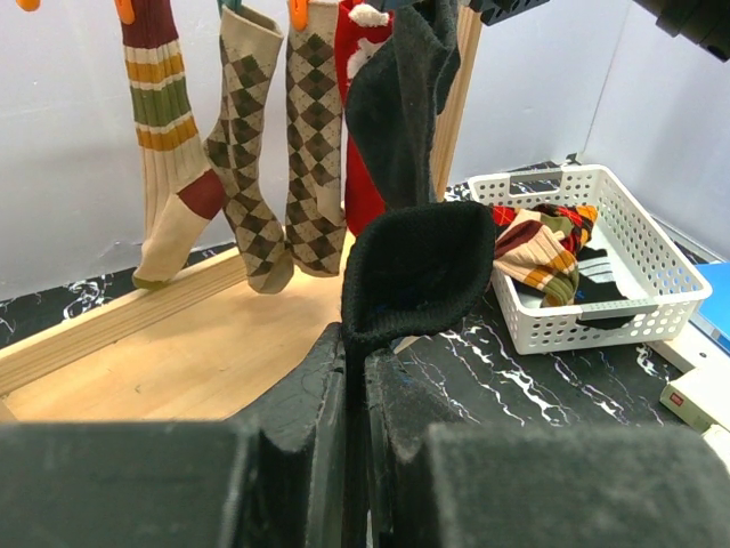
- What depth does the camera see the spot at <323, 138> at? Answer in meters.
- 0.440 m
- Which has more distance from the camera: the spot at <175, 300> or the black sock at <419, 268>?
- the spot at <175, 300>
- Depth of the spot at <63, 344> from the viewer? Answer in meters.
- 0.539 m
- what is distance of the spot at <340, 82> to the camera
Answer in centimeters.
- 39.8 cm
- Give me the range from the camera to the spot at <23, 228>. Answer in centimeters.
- 60.6 cm
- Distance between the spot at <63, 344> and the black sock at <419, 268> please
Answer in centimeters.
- 52.7 cm
